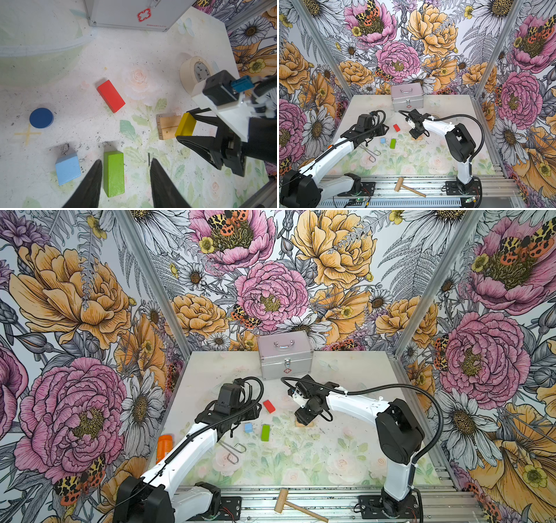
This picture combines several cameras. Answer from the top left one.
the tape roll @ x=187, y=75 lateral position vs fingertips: Right by 18.4 cm.
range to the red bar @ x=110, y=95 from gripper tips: 16.1 cm.
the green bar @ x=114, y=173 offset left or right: Left by 2.0 cm.
